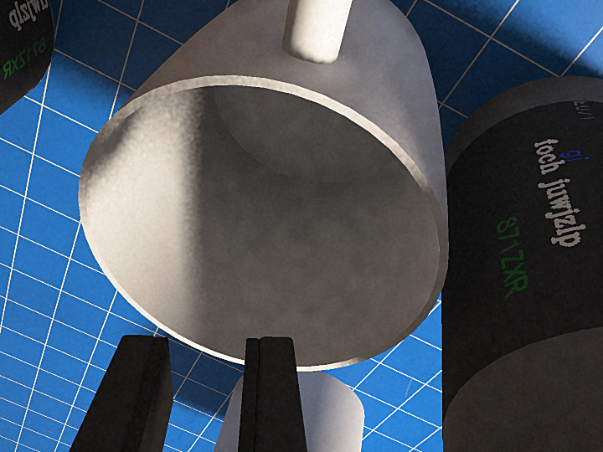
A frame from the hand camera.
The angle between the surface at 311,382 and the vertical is 0 degrees.
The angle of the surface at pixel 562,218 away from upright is 0 degrees.
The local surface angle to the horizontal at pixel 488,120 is 90 degrees.
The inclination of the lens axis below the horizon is 50 degrees.
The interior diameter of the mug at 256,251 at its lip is 6.9 centimeters.
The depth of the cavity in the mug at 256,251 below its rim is 7.1 centimeters.
